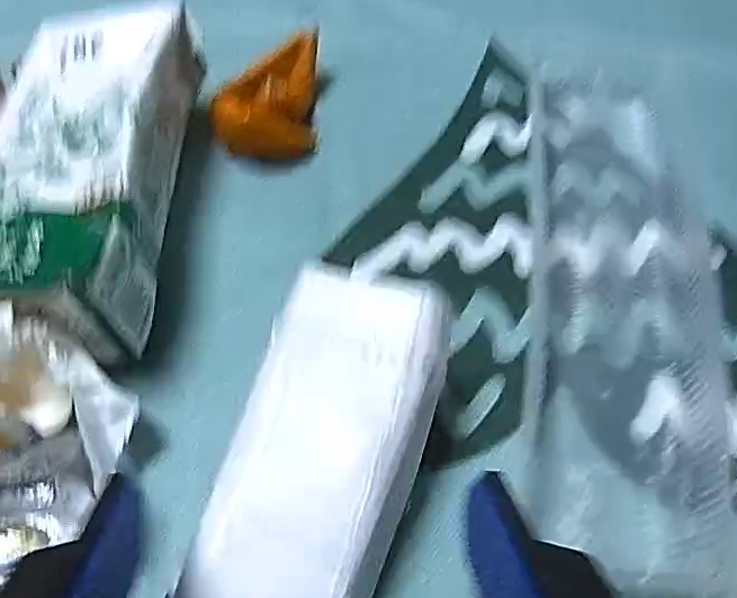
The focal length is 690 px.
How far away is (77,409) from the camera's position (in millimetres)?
146

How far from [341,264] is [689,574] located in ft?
0.398

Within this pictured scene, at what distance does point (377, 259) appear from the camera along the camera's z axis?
0.190 m

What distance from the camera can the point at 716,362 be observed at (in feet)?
0.570

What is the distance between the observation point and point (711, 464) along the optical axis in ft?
0.519

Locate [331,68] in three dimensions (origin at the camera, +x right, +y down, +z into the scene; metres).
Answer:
(-0.012, -0.081, 0.235)

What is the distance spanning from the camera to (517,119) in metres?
0.222

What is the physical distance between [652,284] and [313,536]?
122 millimetres

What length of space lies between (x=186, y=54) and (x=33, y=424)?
0.384 feet

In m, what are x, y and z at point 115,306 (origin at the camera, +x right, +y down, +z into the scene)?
(-0.058, 0.001, 0.151)

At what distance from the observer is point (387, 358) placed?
0.143 m

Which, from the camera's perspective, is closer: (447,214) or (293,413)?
(293,413)

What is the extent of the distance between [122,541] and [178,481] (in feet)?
0.169

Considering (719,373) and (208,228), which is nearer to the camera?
(719,373)

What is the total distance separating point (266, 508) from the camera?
4.89 inches

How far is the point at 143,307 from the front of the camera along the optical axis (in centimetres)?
16.4

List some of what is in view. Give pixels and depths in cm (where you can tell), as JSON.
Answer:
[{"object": "milk carton", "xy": [78, 178], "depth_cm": 15.8}, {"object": "orange crumpled wrapper", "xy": [270, 105], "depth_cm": 20.5}, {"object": "white paper-wrapped pack", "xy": [327, 470], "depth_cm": 13.0}, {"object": "long clear plastic tray", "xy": [629, 290]}]
